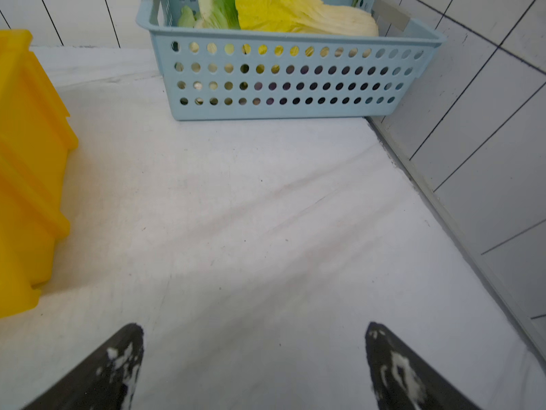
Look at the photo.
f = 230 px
<question>Measure the surface at <201, 392> to the surface at <400, 197>, straight line.
[A] 6.6 centimetres
[B] 11.8 centimetres
[C] 3.7 centimetres
[D] 21.2 centimetres</question>
<answer>[D]</answer>
<question>Give the 3D distance separating the surface at <521, 114> and the surface at <59, 67>.
[A] 101.4 centimetres
[B] 50.8 centimetres</question>
<answer>[B]</answer>
<question>Give the depth of the surface at <53, 181> relative to the camera.
[A] 31.4 centimetres
[B] 15.9 centimetres
[C] 122.4 centimetres
[D] 62.0 centimetres</question>
<answer>[B]</answer>
<question>Less than 40 centimetres from the camera: is that where the surface at <400, 197> is?
[A] Yes
[B] No</question>
<answer>[A]</answer>
<question>When you look at this photo, can you tell me which of the two, the surface at <201, 392> or the surface at <59, 67>, is positioned farther away from the camera that took it?
[A] the surface at <201, 392>
[B] the surface at <59, 67></question>
<answer>[B]</answer>
